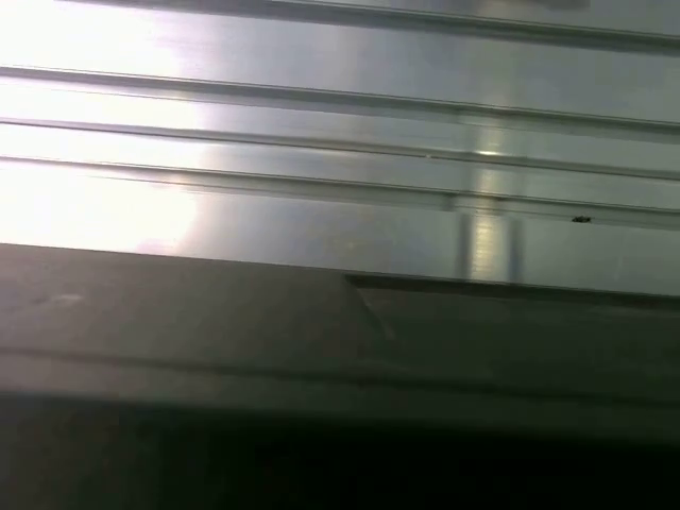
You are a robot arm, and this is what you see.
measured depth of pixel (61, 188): 19.5 centimeters
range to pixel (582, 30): 18.9 centimeters
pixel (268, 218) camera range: 20.5 centimeters
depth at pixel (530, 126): 19.7 centimeters
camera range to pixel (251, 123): 19.2 centimeters
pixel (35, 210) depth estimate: 19.6 centimeters
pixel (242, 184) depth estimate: 19.9 centimeters
